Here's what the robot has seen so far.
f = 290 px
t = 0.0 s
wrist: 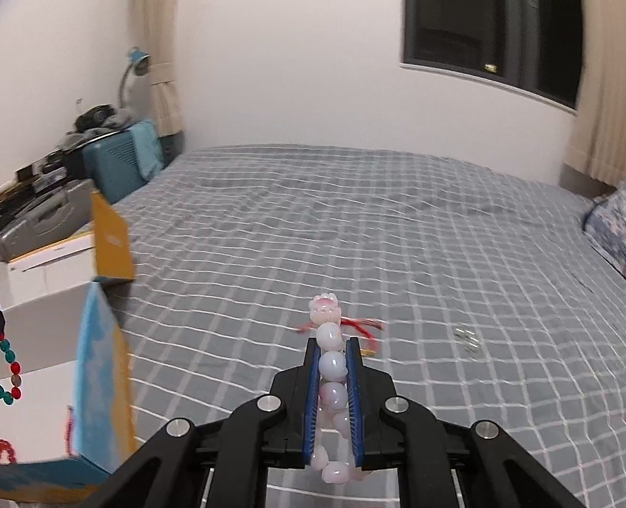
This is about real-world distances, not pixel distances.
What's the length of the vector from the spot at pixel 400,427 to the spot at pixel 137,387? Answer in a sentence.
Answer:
That's roughly 36.3 cm.
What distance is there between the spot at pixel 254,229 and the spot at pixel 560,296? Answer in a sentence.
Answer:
It comes to 71.5 cm.
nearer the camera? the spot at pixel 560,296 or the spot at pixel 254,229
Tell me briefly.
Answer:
Looks like the spot at pixel 560,296.
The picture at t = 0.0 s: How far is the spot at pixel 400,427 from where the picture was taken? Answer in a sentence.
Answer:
I'd estimate 6.3 cm.
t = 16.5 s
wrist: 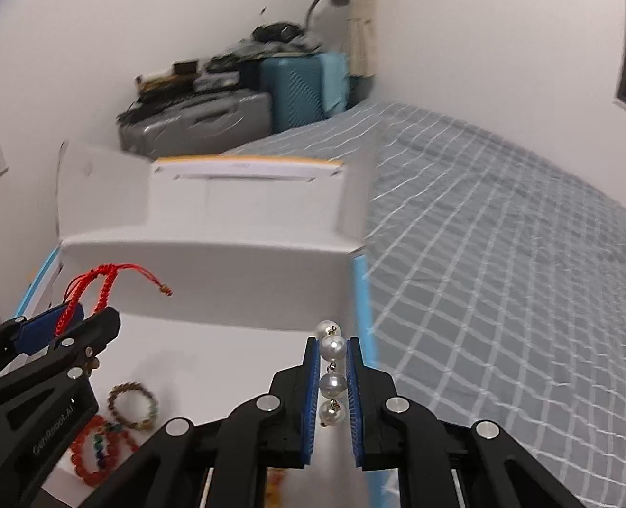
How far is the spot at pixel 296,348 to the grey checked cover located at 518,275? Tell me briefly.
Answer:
roughly 40.6 cm
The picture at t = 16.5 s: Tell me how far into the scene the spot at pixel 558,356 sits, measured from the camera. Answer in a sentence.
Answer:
I'd say 28.6 cm.
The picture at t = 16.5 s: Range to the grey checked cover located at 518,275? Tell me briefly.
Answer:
Somewhere near 42.5 cm.
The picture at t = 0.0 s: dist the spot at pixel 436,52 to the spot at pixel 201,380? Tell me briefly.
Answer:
Roughly 125.8 cm in a straight line.
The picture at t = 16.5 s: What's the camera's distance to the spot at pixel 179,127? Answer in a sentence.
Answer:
The depth is 65.5 cm.
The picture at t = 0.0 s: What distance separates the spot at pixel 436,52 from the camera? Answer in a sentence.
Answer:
It's about 86.8 cm away.
